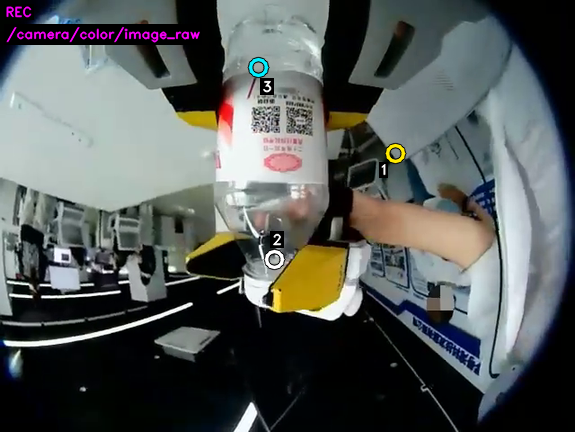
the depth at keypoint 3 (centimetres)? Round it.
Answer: Roughly 7 centimetres.
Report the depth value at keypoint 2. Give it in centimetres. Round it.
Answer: Its depth is about 9 centimetres.
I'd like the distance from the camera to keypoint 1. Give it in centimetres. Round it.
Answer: Keypoint 1 sits about 32 centimetres away.
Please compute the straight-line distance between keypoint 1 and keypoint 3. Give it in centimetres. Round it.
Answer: Somewhere around 36 centimetres.
